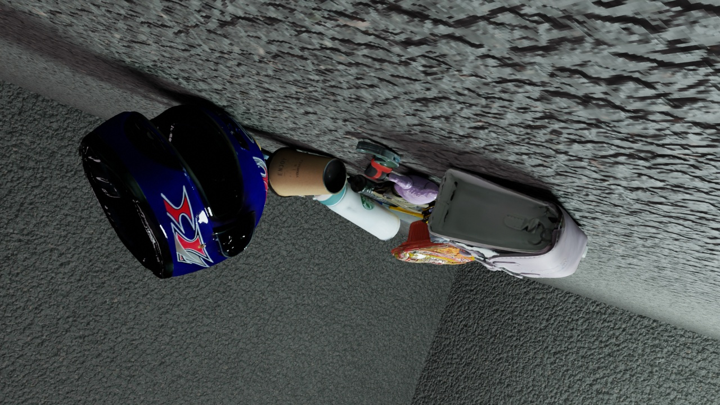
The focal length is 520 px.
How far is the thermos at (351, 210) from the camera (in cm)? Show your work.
Opposite edges: (320, 195), (390, 239)
True size across the line of sight ≈ 17.0 cm
Apparent size = √((390 - 320)² + (239 - 195)²) = 83 px
Distance from the camera = focal length × true size / apparent size = 520 × 17.0 / 83 = 106.5 cm
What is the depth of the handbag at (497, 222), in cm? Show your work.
Opposite edges: (435, 200), (586, 254)
True size across the line of sight ≈ 19.5 cm
Apparent size = √((586 - 435)² + (254 - 200)²) = 160 px
Distance from the camera = focal length × true size / apparent size = 520 × 19.5 / 160 = 63.4 cm
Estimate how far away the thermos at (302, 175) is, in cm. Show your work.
Opposite edges: (267, 172), (346, 172)
True size across the line of sight ≈ 13.8 cm
Apparent size = 346 - 267 = 79 px
Distance from the camera = focal length × true size / apparent size = 520 × 13.8 / 79 = 90.8 cm
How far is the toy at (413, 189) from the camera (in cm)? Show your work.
Opposite edges: (388, 177), (438, 192)
True size across the line of sight ≈ 7.5 cm
Apparent size = √((438 - 388)² + (192 - 177)²) = 52 px
Distance from the camera = focal length × true size / apparent size = 520 × 7.5 / 52 = 75.0 cm
